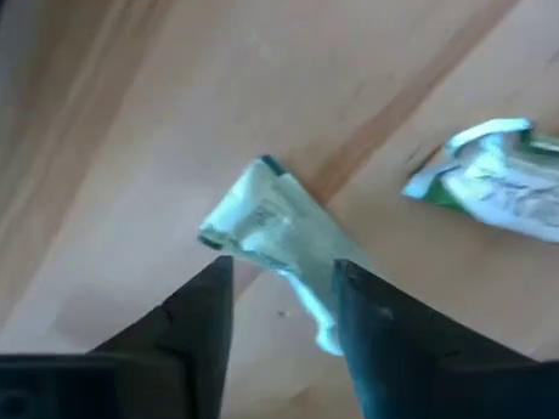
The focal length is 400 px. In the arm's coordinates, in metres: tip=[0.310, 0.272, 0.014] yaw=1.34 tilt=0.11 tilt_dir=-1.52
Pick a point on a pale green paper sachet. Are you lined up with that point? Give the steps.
Pale green paper sachet: at (269, 220)
Going straight down, the gripper lands at: (289, 275)
Error right in the picture ≈ -0.006 m
Error up in the picture ≈ 0.016 m
Picture right, in the arm's axes = (cos(yaw), sin(yaw)) = (cos(1.34), sin(1.34)) = (0.229, 0.973)
Picture up, in the arm's axes = (-sin(yaw), cos(yaw)) = (-0.973, 0.229)
Move = error right * picture right + error up * picture up = -0.006 * (0.229, 0.973) + 0.016 * (-0.973, 0.229) = (-0.017, -0.002) m
Target = tip + move = (0.310, 0.272) + (-0.017, -0.002) = (0.293, 0.270) m
Length of the move = sqrt((-0.017)^2 + (-0.002)^2) = 0.017 m
Lined up (within 0.02 m)? 0.017 < 0.02, so yes
